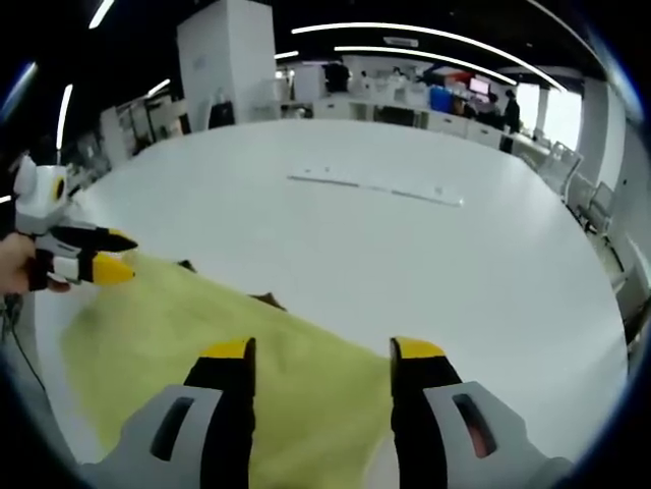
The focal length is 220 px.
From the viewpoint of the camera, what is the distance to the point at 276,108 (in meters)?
2.370

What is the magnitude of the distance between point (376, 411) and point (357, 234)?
0.592 ft

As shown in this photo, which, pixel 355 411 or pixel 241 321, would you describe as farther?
pixel 241 321

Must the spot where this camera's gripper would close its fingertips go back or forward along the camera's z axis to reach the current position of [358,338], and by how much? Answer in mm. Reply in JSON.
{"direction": "forward", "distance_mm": 23}

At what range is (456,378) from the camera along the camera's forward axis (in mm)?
63

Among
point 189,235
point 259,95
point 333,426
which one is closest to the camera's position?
point 333,426

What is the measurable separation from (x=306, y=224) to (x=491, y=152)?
79.1cm

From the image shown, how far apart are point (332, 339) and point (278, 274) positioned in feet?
0.279

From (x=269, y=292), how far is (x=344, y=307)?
0.064m

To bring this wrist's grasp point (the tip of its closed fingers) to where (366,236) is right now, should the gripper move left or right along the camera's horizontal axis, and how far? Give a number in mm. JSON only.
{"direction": "right", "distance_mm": 38}

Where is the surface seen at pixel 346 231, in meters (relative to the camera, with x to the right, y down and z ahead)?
(0.028, -0.016, 0.247)

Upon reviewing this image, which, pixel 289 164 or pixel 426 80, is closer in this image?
pixel 289 164

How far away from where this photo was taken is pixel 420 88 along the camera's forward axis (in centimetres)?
154.2

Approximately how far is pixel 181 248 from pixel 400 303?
263 mm

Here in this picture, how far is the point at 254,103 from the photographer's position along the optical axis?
88.28 inches

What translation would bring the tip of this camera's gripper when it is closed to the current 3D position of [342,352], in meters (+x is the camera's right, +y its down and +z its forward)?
(0.003, 0.020, 0.010)

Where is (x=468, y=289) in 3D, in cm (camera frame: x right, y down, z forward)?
(14.2, 4.3, 17.2)

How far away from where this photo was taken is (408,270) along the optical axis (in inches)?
7.79

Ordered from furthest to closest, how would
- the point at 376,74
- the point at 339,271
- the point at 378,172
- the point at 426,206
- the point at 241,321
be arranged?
the point at 376,74, the point at 378,172, the point at 426,206, the point at 339,271, the point at 241,321

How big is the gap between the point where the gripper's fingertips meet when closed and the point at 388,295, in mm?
69

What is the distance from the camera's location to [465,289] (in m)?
0.172

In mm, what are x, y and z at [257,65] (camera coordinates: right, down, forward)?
(-874, -2446, 2088)

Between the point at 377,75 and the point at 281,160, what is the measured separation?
23.917 feet

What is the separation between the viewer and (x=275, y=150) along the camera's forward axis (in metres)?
0.509

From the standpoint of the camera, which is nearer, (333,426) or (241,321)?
(333,426)

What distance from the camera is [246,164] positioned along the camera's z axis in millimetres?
446

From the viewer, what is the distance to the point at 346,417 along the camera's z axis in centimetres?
9.8
